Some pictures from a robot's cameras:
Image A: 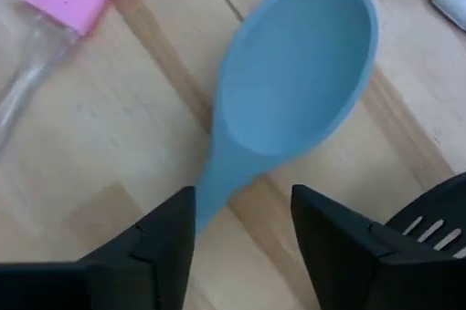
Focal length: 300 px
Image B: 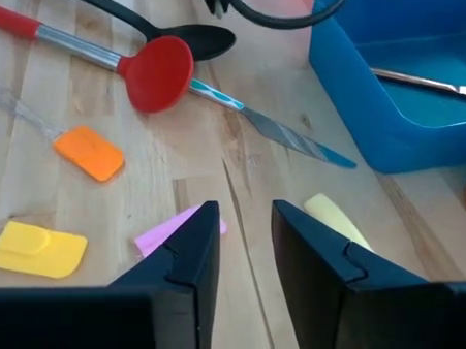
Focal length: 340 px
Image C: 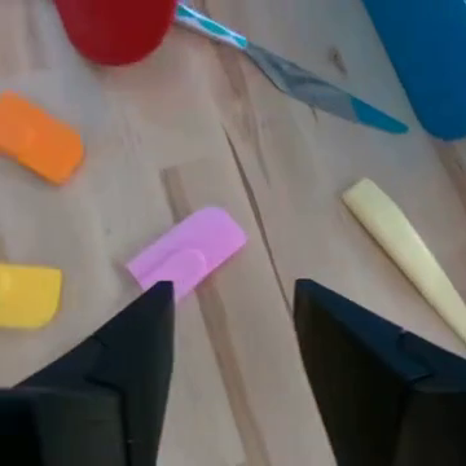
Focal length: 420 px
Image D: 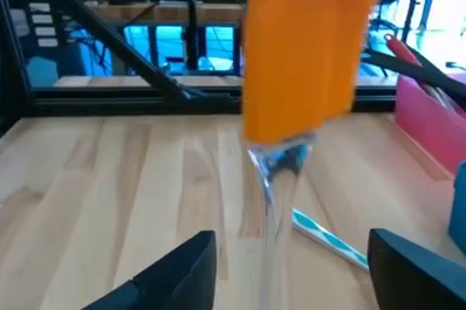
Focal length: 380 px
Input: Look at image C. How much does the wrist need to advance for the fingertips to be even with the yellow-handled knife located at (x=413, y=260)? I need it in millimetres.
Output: 107 mm
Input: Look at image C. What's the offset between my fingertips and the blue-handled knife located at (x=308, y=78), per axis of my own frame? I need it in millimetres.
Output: 54 mm to the right, 52 mm up, 179 mm forward
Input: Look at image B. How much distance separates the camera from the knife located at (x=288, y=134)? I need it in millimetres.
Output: 298 mm
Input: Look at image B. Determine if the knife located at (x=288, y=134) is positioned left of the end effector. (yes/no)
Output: no
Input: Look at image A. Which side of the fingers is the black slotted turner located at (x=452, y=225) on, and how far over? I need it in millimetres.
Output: 79 mm to the right
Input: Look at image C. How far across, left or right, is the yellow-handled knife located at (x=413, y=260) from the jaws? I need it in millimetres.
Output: 101 mm to the right
